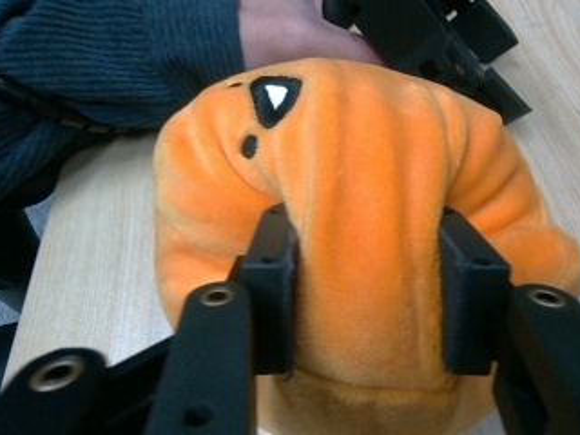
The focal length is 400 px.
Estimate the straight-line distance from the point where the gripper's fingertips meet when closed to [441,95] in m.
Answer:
0.052

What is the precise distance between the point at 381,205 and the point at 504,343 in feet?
0.122

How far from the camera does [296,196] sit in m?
0.091

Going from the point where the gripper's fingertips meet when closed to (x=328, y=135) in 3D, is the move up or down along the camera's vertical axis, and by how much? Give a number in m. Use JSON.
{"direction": "up", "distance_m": 0.026}

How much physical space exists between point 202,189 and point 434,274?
0.063 m

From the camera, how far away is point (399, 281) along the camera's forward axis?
3.34 inches

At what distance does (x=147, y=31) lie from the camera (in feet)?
0.642

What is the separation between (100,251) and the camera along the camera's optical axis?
0.686ft

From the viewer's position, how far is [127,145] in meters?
0.248

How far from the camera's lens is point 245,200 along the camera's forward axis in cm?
10.7

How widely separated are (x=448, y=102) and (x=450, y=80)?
7.3 cm

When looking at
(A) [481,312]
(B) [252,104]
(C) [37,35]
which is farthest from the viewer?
(C) [37,35]

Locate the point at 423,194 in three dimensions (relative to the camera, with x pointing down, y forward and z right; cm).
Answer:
(-0.5, 9.1, 3.2)

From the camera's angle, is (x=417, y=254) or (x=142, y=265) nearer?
(x=417, y=254)

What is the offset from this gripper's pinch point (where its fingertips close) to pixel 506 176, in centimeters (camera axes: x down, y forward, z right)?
(-1.9, 0.4, 4.9)

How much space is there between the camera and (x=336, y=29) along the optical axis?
0.193 meters

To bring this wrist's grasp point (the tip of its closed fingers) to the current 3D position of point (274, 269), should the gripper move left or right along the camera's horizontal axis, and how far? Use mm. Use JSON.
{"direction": "left", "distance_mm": 20}

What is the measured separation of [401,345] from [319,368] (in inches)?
0.72

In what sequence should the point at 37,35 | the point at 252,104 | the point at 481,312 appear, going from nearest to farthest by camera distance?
1. the point at 481,312
2. the point at 252,104
3. the point at 37,35

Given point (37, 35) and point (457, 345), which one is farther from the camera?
point (37, 35)

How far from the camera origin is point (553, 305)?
0.212 ft

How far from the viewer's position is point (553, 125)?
0.219m

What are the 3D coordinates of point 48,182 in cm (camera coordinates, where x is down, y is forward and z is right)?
(-2.0, 23.3, -13.7)

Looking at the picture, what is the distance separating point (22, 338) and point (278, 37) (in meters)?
0.185

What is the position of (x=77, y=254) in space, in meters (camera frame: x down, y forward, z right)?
(0.019, 0.210, -0.109)

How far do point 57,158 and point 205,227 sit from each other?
17.0 centimetres
